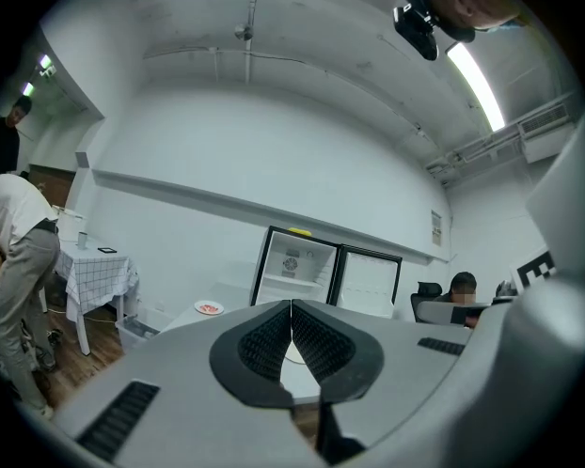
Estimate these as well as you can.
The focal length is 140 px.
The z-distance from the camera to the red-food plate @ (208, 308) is 61.0 cm.
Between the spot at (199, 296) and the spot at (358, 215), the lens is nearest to the spot at (199, 296).
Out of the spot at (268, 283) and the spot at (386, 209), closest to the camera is the spot at (268, 283).
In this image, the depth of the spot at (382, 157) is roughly 159.2 cm.
